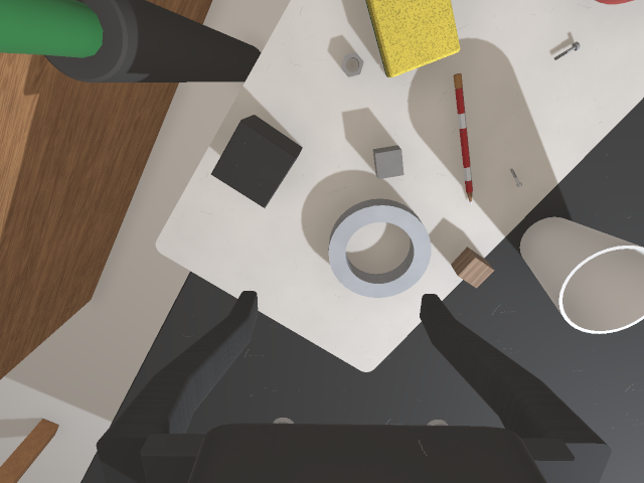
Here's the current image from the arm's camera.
(1) Compute the depth of the cube seen at (257,160) in camera coordinates. Answer in mm.
Solution: Roughly 340 mm from the viewpoint.
(2) How much distance separates the camera from the bolt seen at (515,177)? Answer in mm.
Solution: Close to 393 mm.
(3) Tell me how far into the scene the spot at (475,240) sits, measured from the camera. Answer in mm.
Solution: Roughly 427 mm.
(4) What's the depth to the sponge seen at (413,32)? Answer in mm.
Solution: Close to 319 mm.
(5) whats closer to the camera the spot at (386,10) or the pencil seen at (463,134)
Solution: The spot at (386,10) is in front.
(6) Now find how far the sponge seen at (413,32) is from the block seen at (388,162). Answer in mm.
Solution: About 113 mm.
(7) Can you tell me whether the block seen at (388,162) or the spot at (617,429) is closer to the camera?
Solution: Closer: the block seen at (388,162)
(8) Estimate the distance from the camera to the nut seen at (359,64). Answer in mm.
Solution: 350 mm, roughly.
